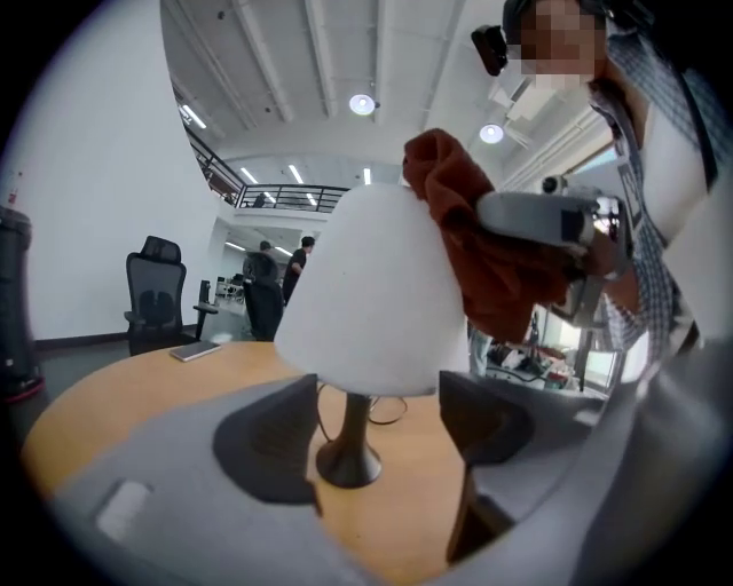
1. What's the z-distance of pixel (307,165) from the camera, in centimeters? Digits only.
378.6
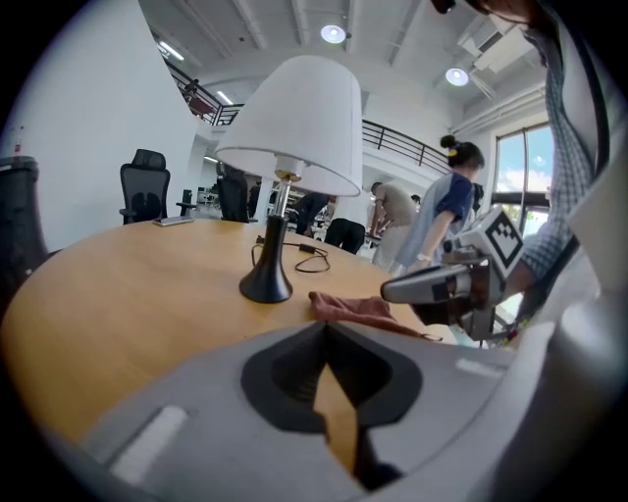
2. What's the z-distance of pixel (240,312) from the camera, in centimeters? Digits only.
18.5
